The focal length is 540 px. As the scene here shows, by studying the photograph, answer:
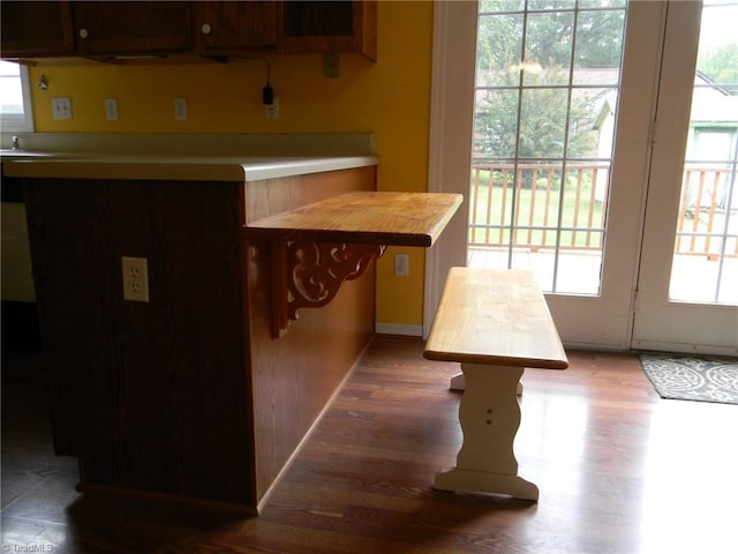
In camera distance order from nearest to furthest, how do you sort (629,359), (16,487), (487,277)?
1. (16,487)
2. (487,277)
3. (629,359)

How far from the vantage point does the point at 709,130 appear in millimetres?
2398

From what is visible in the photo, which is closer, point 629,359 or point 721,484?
point 721,484

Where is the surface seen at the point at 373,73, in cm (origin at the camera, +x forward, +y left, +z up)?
(255, -2, 96)

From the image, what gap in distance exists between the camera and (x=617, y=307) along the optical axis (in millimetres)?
2613

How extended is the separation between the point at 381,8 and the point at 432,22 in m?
0.25

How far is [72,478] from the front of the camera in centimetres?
158

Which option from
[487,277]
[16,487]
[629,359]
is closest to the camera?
[16,487]

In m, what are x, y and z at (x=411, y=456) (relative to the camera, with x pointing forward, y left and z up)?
(1.71, -0.13, -0.57)

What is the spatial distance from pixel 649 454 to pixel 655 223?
47.3 inches

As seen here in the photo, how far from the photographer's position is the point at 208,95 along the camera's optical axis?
2721 mm

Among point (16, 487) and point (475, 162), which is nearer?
point (16, 487)

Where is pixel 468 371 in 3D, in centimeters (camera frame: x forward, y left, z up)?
(149, -28, -26)

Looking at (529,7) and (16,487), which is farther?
(529,7)

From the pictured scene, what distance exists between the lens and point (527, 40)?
8.06 ft

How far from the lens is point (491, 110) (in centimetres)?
254

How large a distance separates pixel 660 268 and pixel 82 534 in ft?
8.18

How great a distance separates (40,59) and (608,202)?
9.23 ft

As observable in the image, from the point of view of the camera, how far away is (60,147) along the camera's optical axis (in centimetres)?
291

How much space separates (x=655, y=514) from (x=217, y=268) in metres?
1.31

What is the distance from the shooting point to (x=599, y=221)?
101 inches

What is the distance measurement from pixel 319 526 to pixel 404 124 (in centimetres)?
184

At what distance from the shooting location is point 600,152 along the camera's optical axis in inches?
98.3
